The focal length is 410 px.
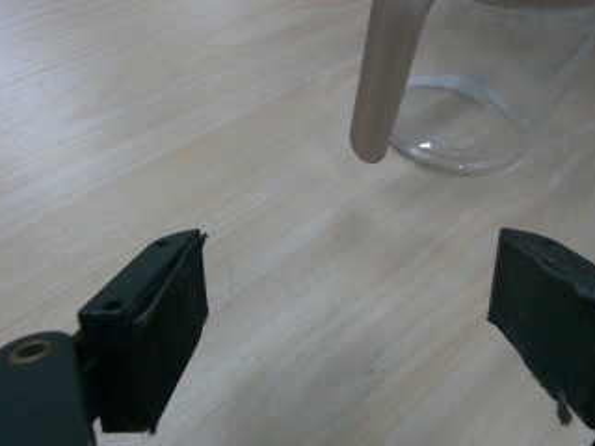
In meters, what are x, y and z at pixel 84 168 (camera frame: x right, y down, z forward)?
(-0.096, -0.025, 0.187)

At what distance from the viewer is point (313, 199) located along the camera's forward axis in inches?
6.89

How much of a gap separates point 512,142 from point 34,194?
0.22 meters

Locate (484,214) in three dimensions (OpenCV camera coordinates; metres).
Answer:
(0.081, -0.004, 0.169)

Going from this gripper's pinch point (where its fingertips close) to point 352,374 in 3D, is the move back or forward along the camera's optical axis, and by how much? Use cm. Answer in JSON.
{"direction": "forward", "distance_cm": 1.8}

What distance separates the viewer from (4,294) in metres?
0.15

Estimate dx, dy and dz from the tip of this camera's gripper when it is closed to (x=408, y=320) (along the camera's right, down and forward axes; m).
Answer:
(0.024, 0.027, 0.029)

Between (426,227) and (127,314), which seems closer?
(127,314)

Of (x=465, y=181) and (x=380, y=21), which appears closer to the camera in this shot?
(x=380, y=21)

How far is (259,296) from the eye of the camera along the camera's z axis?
0.487ft

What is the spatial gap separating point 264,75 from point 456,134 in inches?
4.32

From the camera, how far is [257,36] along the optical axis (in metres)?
0.25

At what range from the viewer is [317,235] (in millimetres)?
164

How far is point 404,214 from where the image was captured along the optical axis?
0.558ft

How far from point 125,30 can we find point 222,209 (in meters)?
0.16

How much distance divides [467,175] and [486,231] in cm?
3.1

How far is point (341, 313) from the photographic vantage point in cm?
14.4

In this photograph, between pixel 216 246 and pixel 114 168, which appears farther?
pixel 114 168

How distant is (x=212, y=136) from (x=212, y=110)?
0.064ft

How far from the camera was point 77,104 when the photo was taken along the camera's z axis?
213 millimetres

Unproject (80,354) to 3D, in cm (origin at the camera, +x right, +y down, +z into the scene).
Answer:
(-3.4, 2.1, 6.5)

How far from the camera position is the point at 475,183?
0.18 m

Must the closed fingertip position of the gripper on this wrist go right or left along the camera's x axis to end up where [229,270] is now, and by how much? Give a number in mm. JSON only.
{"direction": "left", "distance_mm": 41}

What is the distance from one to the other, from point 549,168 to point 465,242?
66 millimetres

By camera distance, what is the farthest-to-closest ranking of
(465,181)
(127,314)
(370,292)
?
(465,181) > (370,292) > (127,314)

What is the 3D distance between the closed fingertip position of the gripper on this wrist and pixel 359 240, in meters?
0.05

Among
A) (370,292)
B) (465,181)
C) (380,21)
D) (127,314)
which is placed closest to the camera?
(127,314)
